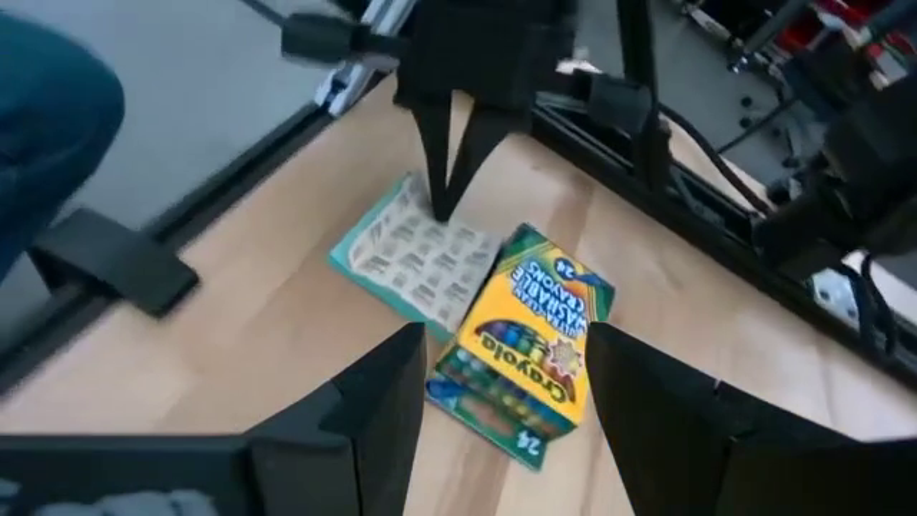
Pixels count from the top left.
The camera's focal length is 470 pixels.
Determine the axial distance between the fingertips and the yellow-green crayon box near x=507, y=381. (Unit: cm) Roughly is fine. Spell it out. Nine centimetres.
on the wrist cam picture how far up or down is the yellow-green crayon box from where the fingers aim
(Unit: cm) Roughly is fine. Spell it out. Seven centimetres down.
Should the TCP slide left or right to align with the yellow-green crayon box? Right.
